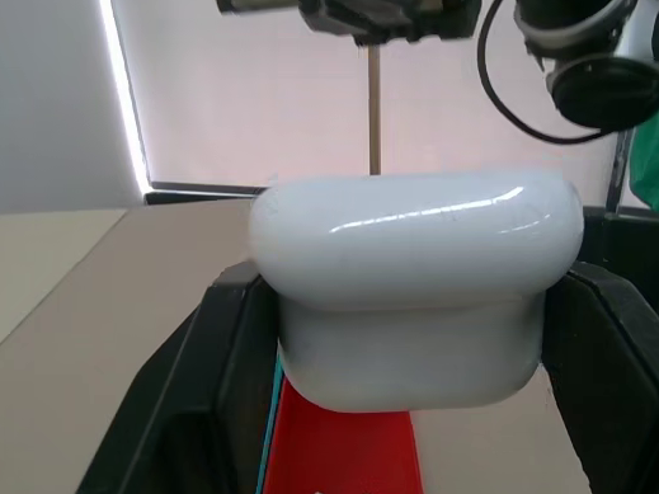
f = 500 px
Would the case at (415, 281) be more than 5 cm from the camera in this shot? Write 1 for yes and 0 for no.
1
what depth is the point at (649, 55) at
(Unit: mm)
281 mm
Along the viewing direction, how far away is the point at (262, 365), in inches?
3.2 in
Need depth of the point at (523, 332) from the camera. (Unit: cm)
8.6 cm
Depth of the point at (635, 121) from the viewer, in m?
0.312 m
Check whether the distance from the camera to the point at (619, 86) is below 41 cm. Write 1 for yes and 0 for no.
1
